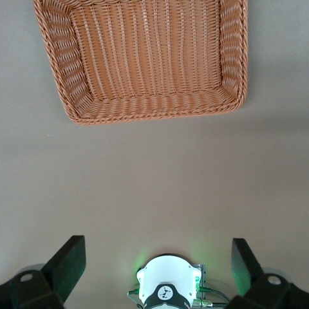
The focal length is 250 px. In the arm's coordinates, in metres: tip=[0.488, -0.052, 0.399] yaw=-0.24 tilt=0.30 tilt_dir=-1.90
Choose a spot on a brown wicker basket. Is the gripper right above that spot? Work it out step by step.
Brown wicker basket: at (237, 76)
Spot straight below the gripper: (174, 114)
Offset right in the picture ~ 0.119 m
Offset up in the picture ~ 0.079 m
Picture right, in the arm's axes = (cos(yaw), sin(yaw)) = (cos(-0.24), sin(-0.24)) = (0.971, -0.238)
Picture up, in the arm's axes = (-sin(yaw), cos(yaw)) = (0.238, 0.971)
Move = offset right * picture right + offset up * picture up = 0.119 * (0.971, -0.238) + 0.079 * (0.238, 0.971) = (0.134, 0.048) m
Goal = tip + move = (0.488, -0.052) + (0.134, 0.048) = (0.622, -0.004) m
Distance to move = sqrt(0.134**2 + 0.048**2) = 0.142 m
Lined up (within 0.02 m)? 0.142 >= 0.02, so no
